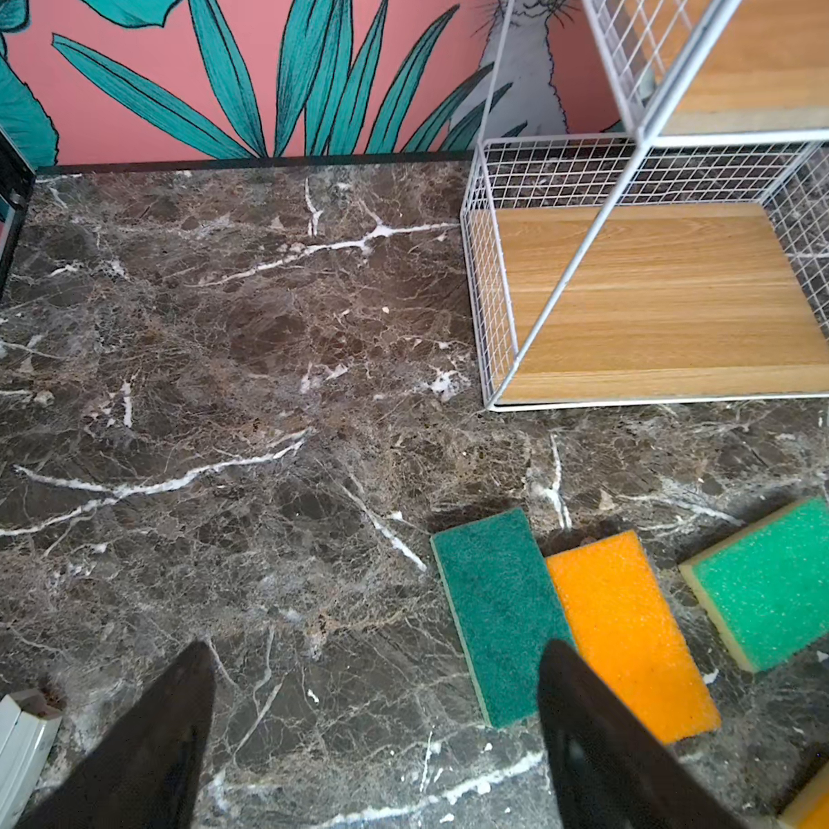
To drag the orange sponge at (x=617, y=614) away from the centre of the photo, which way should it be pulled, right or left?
Right.
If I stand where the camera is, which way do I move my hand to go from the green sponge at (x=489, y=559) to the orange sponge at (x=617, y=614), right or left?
Right.
